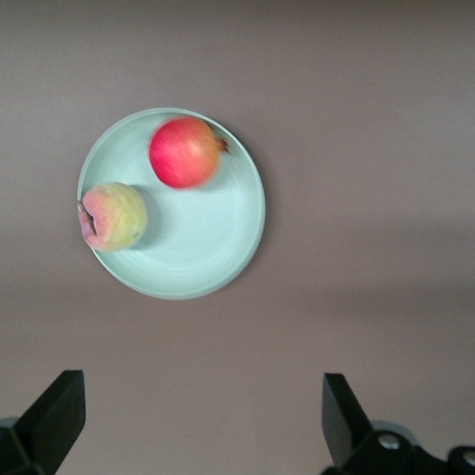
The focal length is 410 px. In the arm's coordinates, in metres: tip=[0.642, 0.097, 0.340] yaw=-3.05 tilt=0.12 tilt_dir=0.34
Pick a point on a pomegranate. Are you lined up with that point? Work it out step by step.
Pomegranate: pixel (184, 148)
Spot straight below the gripper: (253, 244)
Offset right in the image ≈ -0.068 m
Offset up in the image ≈ 0.111 m
Image right, in the arm's axes = (cos(yaw), sin(yaw)) = (cos(-3.05), sin(-3.05)) = (-0.996, -0.091)
Image up, in the arm's axes = (-sin(yaw), cos(yaw)) = (0.091, -0.996)
Move = offset right · image right + offset up · image up = -0.068 · (-0.996, -0.091) + 0.111 · (0.091, -0.996) = (0.078, -0.104) m
New position = tip + move = (0.642, 0.097) + (0.078, -0.104) = (0.720, -0.007) m
Length of the move = √(0.078² + (-0.104)²) = 0.130 m
Lined up (within 0.02 m)? 0.130 ≥ 0.02, so no
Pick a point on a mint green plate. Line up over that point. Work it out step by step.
Mint green plate: pixel (203, 235)
Spot straight below the gripper: (253, 244)
Offset right in the image ≈ -0.064 m
Offset up in the image ≈ 0.009 m
Image right, in the arm's axes = (cos(yaw), sin(yaw)) = (cos(-3.05), sin(-3.05)) = (-0.996, -0.091)
Image up, in the arm's axes = (-sin(yaw), cos(yaw)) = (0.091, -0.996)
Move = offset right · image right + offset up · image up = -0.064 · (-0.996, -0.091) + 0.009 · (0.091, -0.996) = (0.065, -0.003) m
New position = tip + move = (0.642, 0.097) + (0.065, -0.003) = (0.707, 0.094) m
Length of the move = √(0.065² + (-0.003)²) = 0.065 m
Lined up already (within 0.02 m)? 0.065 ≥ 0.02, so no
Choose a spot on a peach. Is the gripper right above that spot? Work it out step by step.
Peach: pixel (112, 209)
Spot straight below the gripper: (253, 244)
Offset right in the image ≈ -0.151 m
Offset up in the image ≈ 0.048 m
Image right, in the arm's axes = (cos(yaw), sin(yaw)) = (cos(-3.05), sin(-3.05)) = (-0.996, -0.091)
Image up, in the arm's axes = (-sin(yaw), cos(yaw)) = (0.091, -0.996)
Move = offset right · image right + offset up · image up = -0.151 · (-0.996, -0.091) + 0.048 · (0.091, -0.996) = (0.155, -0.034) m
New position = tip + move = (0.642, 0.097) + (0.155, -0.034) = (0.797, 0.063) m
Length of the move = √(0.155² + (-0.034)²) = 0.159 m
Lined up (within 0.02 m)? 0.159 ≥ 0.02, so no
